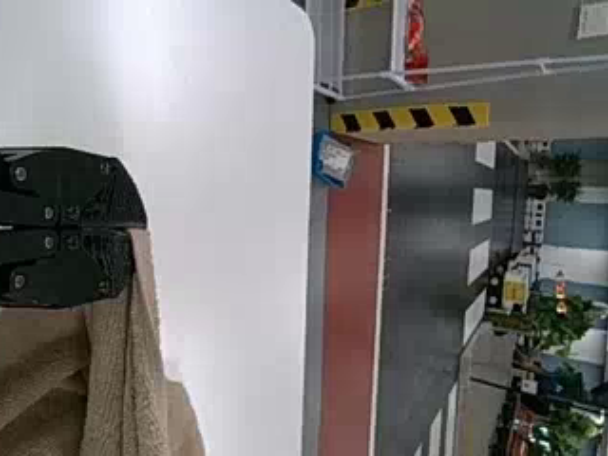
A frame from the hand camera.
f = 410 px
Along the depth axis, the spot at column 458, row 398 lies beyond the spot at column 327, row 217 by 4.01 m.
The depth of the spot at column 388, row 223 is 3.24 m.
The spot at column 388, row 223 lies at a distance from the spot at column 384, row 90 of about 1.36 m.
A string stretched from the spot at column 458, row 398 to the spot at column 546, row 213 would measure 9.79 m.
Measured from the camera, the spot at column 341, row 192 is 2.48 m away.
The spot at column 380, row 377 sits 3.37 m from the camera.
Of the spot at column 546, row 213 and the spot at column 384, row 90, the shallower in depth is the spot at column 384, row 90.
